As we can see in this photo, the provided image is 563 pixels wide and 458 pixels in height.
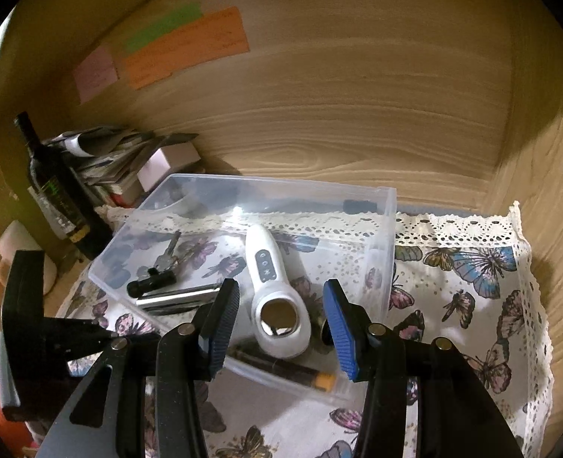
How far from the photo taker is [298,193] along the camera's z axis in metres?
0.21

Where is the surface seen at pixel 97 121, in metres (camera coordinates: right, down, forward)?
(-0.374, -0.219, 0.319)

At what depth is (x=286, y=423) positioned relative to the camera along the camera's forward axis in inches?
4.95

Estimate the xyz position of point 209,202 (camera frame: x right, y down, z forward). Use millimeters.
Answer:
(-92, -34, 285)

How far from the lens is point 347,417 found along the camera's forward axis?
12.2 cm

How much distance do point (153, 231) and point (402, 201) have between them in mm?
334

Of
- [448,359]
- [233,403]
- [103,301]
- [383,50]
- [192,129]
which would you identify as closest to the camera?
[448,359]

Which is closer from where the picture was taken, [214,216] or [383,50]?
[383,50]

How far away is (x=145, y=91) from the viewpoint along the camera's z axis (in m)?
0.26

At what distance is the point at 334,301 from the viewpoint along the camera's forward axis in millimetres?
98

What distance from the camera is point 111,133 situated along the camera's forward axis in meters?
0.29

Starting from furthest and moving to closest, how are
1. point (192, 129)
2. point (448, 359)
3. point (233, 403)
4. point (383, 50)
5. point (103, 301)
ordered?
point (192, 129) > point (103, 301) > point (383, 50) > point (233, 403) > point (448, 359)

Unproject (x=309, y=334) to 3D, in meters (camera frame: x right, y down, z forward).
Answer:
(0.020, 0.073, 0.148)

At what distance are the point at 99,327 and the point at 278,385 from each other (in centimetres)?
18.1

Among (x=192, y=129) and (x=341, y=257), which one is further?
(x=192, y=129)

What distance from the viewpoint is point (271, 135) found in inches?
11.09

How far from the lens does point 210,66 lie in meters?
0.23

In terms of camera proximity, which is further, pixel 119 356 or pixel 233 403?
pixel 233 403

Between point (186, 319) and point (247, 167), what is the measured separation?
0.731 ft

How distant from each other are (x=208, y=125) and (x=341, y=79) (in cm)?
18.8

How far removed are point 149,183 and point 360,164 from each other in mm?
289

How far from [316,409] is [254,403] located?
0.156 feet

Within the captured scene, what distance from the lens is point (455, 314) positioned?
153 mm
